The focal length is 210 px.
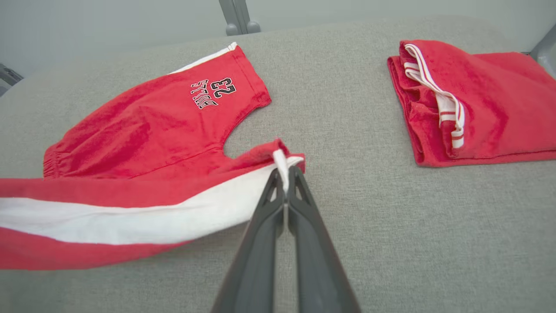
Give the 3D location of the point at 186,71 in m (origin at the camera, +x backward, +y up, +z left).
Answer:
(-0.339, 0.135, 0.144)

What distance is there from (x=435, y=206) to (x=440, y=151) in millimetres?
59

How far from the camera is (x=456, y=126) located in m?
0.207

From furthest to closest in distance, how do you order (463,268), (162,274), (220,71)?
(220,71) > (162,274) > (463,268)

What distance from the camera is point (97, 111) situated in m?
0.296

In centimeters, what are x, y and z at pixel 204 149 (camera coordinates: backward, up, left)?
(-26.5, 0.8, 9.0)

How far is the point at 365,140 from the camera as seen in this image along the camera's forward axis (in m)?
0.251

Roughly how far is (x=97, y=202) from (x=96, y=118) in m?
0.202

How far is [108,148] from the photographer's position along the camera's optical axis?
269 millimetres

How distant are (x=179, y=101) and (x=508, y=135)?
1.308 ft

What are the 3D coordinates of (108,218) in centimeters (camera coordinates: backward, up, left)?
(-13.4, -4.0, 10.8)

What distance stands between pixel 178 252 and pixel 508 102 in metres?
0.392

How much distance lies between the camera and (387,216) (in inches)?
8.39

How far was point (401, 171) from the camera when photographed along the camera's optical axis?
9.08 inches

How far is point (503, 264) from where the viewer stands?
18.5 cm

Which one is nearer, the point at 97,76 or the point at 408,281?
the point at 408,281

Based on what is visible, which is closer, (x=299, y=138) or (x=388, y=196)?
(x=388, y=196)

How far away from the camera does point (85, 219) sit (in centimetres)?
13.7

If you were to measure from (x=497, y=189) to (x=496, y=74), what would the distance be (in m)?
0.139

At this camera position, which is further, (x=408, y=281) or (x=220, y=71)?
(x=220, y=71)

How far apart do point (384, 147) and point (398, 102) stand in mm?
72

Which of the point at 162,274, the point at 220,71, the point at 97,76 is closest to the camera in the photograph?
the point at 162,274

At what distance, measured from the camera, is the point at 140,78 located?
0.363 metres
